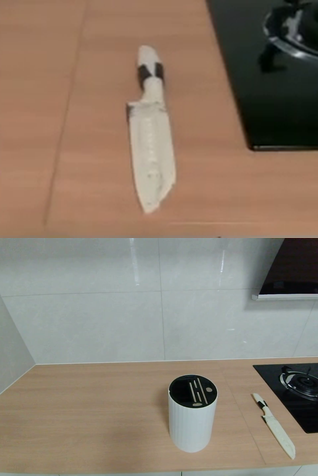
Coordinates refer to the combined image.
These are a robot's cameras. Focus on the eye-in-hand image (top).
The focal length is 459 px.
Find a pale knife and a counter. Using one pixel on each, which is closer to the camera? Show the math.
Pale knife: at (149, 138), depth ≈ 45.9 cm
Counter: at (10, 108), depth ≈ 52.3 cm
Depths: 45.9 < 52.3
Closer: pale knife
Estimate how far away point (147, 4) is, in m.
0.725
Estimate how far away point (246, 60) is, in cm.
58.6
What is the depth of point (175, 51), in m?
0.610
